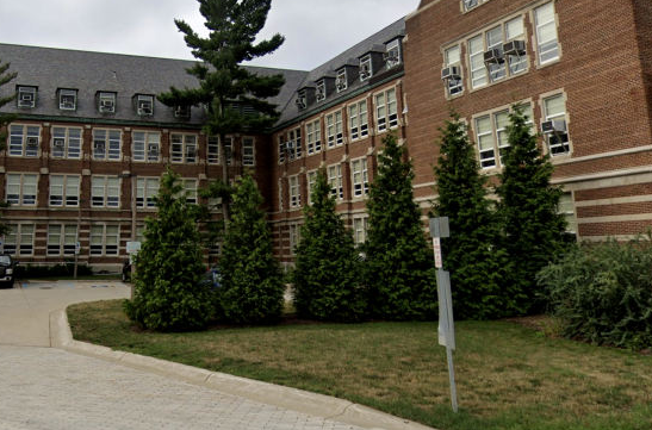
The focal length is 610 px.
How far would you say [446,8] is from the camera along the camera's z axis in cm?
2737

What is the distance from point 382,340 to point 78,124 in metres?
37.8

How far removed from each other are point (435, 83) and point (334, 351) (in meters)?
17.9

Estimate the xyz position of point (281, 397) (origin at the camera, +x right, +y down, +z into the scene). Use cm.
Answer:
(-70, 280, 984)

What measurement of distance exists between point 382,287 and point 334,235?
85.2 inches

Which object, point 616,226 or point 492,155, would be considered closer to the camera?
point 616,226

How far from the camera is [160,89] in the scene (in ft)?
163

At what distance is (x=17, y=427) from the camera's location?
7.66 m

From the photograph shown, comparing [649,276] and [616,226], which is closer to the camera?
[649,276]

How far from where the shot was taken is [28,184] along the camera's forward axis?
43845 mm

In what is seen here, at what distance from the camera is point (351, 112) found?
39.1 metres

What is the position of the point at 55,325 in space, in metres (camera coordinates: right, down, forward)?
(-7.94, 3.21, 18.04)

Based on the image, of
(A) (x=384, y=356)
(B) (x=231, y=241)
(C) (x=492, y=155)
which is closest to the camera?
(A) (x=384, y=356)

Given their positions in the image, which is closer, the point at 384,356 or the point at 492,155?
the point at 384,356

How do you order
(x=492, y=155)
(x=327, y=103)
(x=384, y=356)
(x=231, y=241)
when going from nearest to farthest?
1. (x=384, y=356)
2. (x=231, y=241)
3. (x=492, y=155)
4. (x=327, y=103)

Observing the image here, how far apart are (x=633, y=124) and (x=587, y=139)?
68.6 inches

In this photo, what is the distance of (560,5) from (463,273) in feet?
35.4

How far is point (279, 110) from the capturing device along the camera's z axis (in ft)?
168

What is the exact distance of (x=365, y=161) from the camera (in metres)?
37.7

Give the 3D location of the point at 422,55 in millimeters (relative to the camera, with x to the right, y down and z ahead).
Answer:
(4580, -7622, 28760)

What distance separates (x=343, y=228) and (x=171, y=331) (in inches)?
243

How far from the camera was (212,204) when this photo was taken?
47604mm

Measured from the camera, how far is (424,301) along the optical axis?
1910cm
